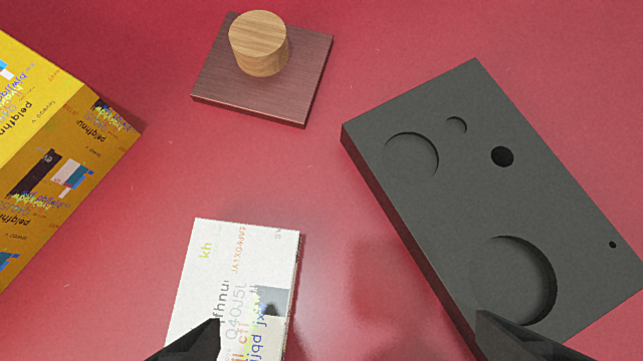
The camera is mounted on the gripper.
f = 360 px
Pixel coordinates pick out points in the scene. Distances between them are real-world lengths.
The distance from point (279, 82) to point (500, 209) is 170 mm.
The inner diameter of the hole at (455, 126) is 15 mm.
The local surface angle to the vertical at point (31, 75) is 90°.
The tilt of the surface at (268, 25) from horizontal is 0°.
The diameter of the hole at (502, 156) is 14 mm.
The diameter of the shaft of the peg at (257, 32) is 40 mm.
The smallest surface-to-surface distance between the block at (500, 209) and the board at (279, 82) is 27 mm.
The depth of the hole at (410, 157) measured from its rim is 4 mm.
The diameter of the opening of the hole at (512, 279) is 50 mm.
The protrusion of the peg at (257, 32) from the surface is 23 mm.
